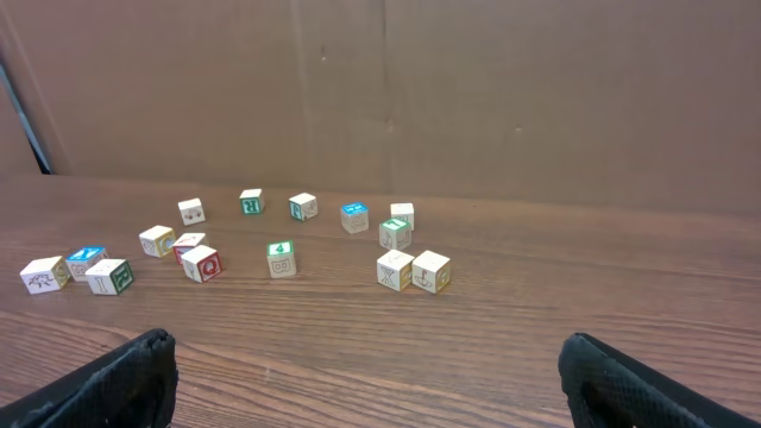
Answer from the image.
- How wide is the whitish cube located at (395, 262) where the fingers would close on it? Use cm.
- About 3.5cm
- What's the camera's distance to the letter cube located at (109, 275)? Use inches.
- About 16.5in
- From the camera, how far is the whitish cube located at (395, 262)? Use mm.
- About 407mm
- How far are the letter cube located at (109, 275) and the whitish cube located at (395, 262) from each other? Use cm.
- About 31.3cm
